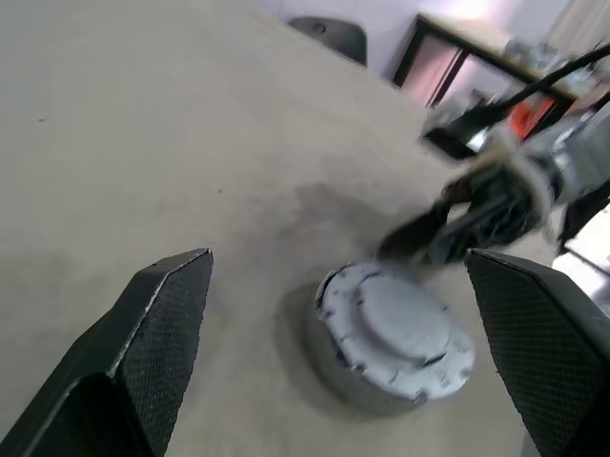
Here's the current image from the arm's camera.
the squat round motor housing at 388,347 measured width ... 8.5 centimetres.
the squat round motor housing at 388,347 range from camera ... 18.6 centimetres.
